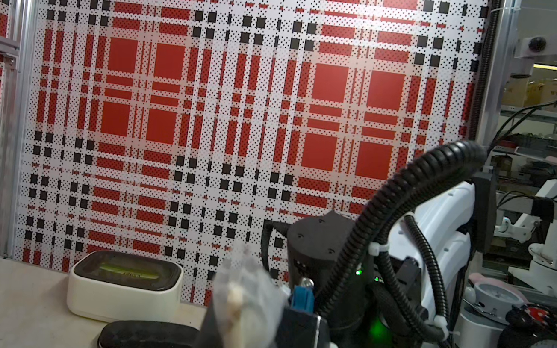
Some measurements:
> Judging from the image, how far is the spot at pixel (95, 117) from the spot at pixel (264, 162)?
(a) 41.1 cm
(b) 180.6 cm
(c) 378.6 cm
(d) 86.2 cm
(a) 41.1 cm
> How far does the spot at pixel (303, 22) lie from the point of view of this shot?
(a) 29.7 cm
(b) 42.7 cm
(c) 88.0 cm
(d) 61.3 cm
(d) 61.3 cm
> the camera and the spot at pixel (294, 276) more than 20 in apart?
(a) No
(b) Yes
(a) No
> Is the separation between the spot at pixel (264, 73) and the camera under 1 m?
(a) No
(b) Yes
(b) Yes
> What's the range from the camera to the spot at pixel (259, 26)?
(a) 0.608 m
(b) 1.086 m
(a) 0.608 m
